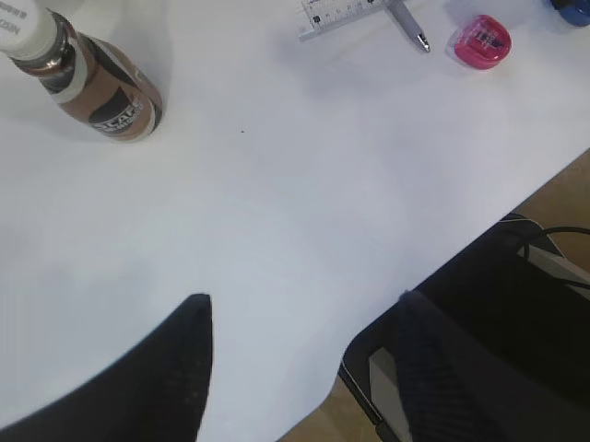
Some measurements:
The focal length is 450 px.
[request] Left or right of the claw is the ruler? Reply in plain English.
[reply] With the gripper as reference, the ruler sits to the right.
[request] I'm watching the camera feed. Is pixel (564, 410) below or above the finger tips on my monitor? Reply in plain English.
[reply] Pixel (564, 410) appears below the finger tips in the image.
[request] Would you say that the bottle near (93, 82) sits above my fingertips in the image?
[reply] Yes.
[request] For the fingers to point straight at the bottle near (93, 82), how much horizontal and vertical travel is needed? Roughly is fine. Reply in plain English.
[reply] The end effector points straight at the bottle near (93, 82) after shifting 13 centimetres left and 4 centimetres up.
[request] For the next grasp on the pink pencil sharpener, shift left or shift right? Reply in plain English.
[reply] Compared with the jaws, the pink pencil sharpener is off to the right.
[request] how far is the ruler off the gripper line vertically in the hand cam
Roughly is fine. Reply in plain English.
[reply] Looking through the wrist camera, the vertical separation between the gripper's forward line and the ruler is 8 centimetres up.
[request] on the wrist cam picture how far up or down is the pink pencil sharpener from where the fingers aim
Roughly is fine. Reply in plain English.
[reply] In the tool frame, the pink pencil sharpener's up/down displacement from the approach line is 6 centimetres up.
